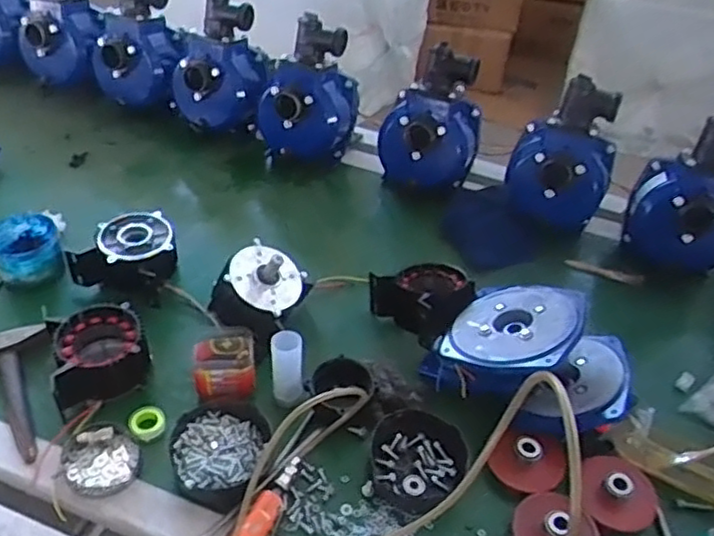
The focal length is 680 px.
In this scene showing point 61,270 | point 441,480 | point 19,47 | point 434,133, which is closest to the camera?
point 441,480

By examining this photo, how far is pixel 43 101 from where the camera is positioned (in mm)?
1725

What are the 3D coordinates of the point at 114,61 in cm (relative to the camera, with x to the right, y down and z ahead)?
(-55.8, -47.5, 156.9)

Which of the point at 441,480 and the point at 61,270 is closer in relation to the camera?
the point at 441,480

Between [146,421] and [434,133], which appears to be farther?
[434,133]

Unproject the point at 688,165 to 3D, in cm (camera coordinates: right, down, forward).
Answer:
(62.9, -19.4, 129.3)

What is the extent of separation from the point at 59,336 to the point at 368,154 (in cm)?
82.1

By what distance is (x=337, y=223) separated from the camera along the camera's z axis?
155.7 centimetres

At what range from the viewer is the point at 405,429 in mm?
1059

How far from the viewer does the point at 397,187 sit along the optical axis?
152.9 cm

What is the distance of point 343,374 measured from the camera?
1.077m

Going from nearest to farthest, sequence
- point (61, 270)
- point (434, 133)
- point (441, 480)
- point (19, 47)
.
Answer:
point (441, 480)
point (61, 270)
point (434, 133)
point (19, 47)

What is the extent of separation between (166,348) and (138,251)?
17.6cm

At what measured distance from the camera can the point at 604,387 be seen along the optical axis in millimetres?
1017

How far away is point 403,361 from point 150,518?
49.9 cm

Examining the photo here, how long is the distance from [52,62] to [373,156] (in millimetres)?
802

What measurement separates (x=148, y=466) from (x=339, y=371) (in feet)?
1.031

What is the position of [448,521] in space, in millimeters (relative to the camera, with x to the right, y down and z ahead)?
(128, 355, 955)

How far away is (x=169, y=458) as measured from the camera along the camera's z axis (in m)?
0.975

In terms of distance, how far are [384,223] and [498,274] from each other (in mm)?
278

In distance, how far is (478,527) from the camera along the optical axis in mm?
945

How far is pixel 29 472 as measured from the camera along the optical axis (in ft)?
3.150

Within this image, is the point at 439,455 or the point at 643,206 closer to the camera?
the point at 439,455
